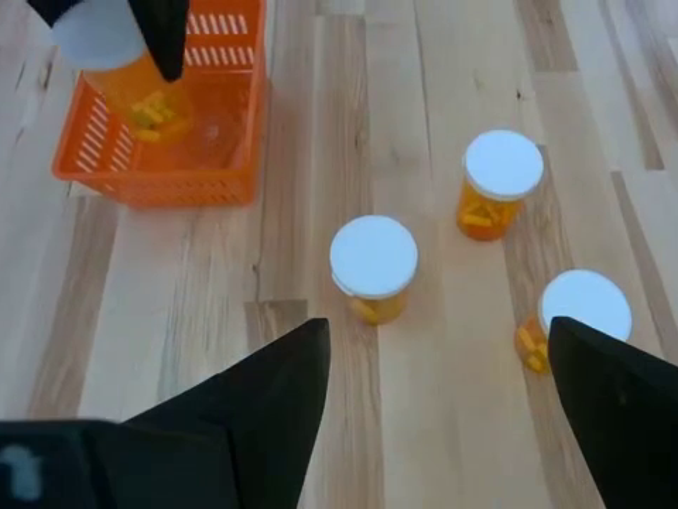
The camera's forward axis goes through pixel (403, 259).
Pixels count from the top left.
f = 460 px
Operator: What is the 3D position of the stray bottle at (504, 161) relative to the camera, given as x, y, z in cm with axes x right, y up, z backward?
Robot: (5.8, 5.5, -26.0)
